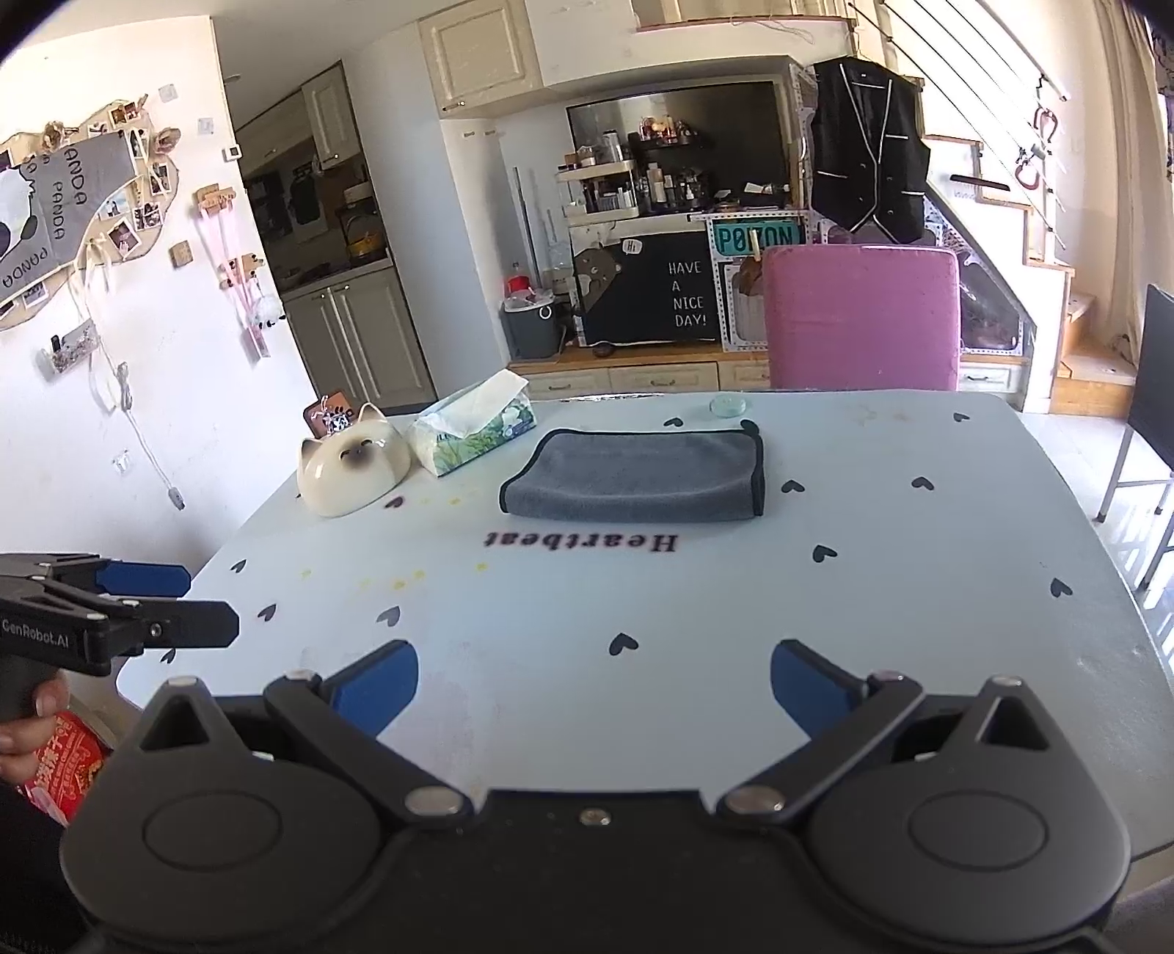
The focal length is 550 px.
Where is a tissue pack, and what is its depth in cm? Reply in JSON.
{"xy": [491, 412], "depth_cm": 77.1}
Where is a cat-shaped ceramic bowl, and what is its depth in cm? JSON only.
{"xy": [348, 468], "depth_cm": 70.8}
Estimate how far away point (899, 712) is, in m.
0.072
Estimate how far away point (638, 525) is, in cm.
59.8
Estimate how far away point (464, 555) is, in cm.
61.0
